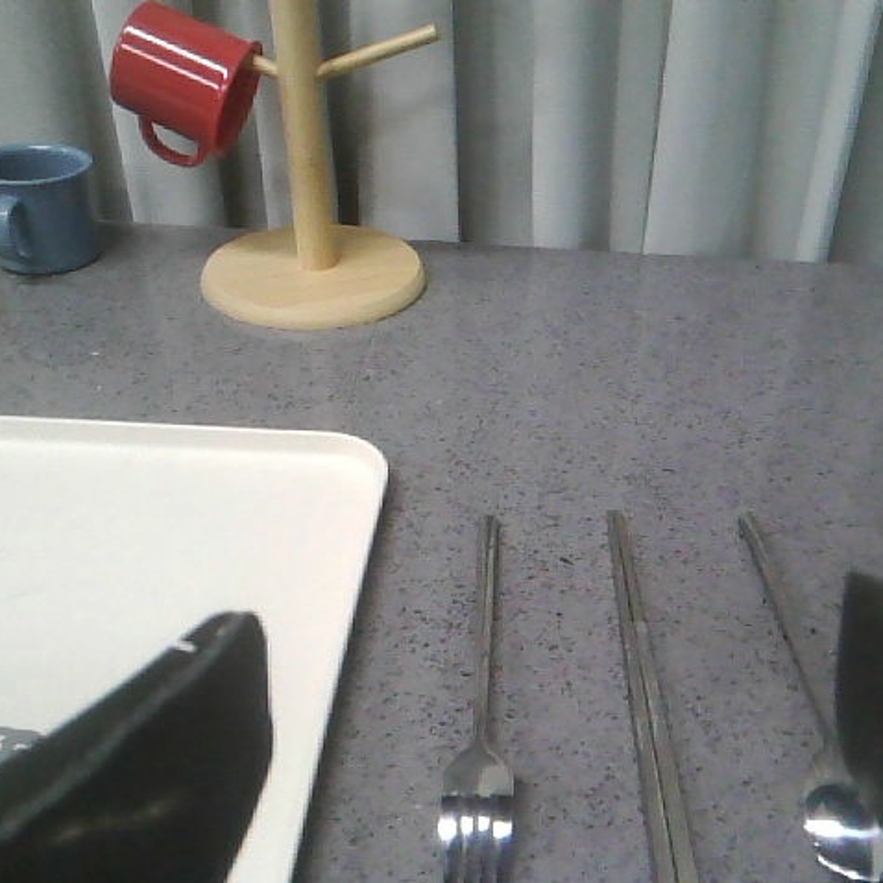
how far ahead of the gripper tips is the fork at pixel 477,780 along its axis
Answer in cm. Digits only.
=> 14.8
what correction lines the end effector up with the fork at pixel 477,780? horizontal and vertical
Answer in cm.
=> 2.6 left and 15.0 down
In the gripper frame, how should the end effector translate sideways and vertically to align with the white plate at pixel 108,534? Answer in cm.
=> 19.8 left and 11.9 down
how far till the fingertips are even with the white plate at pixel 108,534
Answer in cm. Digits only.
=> 26.5
